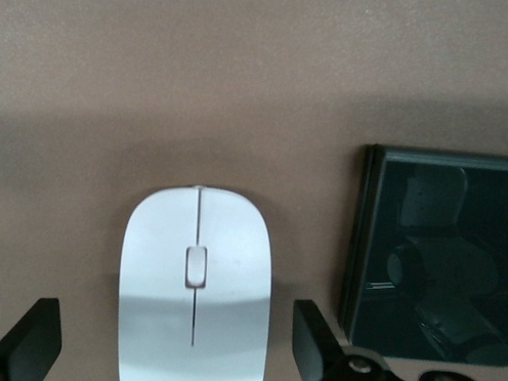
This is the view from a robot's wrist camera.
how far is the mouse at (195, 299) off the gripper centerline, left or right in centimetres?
right 0.8 centimeters

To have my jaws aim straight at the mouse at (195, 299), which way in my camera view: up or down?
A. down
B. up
B

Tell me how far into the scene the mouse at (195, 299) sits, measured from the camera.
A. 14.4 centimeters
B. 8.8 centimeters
A

